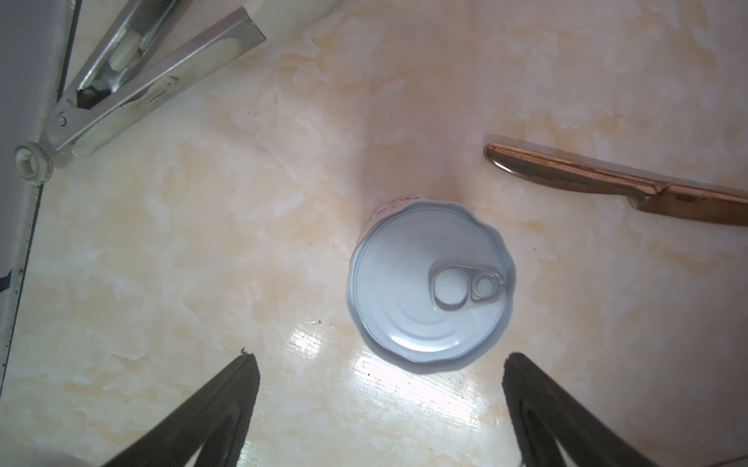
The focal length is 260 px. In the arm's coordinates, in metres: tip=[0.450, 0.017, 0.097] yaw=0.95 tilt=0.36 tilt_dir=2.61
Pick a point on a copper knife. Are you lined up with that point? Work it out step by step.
Copper knife: at (607, 186)
Spot straight below the gripper: (377, 327)
Offset right in the picture ~ 0.142 m
Offset up in the picture ~ 0.064 m
Picture right, in the arm's axes = (cos(yaw), sin(yaw)) = (cos(0.95), sin(0.95)) = (0.582, 0.813)
Picture up, in the arm's axes = (-sin(yaw), cos(yaw)) = (-0.813, 0.582)
Move = offset right * picture right + offset up * picture up = 0.142 * (0.582, 0.813) + 0.064 * (-0.813, 0.582) = (0.031, 0.153) m
Target = tip + move = (0.450, 0.017) + (0.031, 0.153) = (0.481, 0.170) m
Length of the move = sqrt(0.031**2 + 0.153**2) = 0.156 m
Lined up (within 0.02 m)? 0.156 >= 0.02, so no
